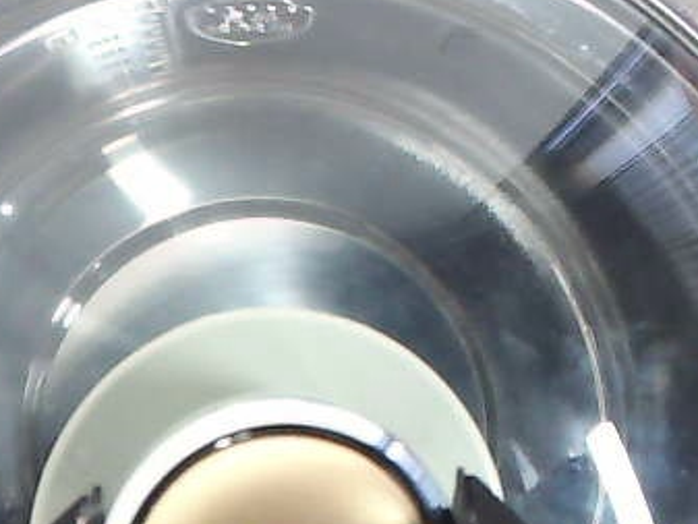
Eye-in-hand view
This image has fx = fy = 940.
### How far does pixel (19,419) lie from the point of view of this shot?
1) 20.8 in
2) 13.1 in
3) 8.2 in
3

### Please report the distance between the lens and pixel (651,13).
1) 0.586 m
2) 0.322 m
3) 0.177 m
3

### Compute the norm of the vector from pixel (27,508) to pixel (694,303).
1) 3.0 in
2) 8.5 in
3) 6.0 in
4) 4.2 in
3

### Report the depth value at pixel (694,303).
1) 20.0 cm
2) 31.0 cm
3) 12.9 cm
1

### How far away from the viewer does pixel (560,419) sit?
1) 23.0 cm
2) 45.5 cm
1

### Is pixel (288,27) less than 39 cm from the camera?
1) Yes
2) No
1

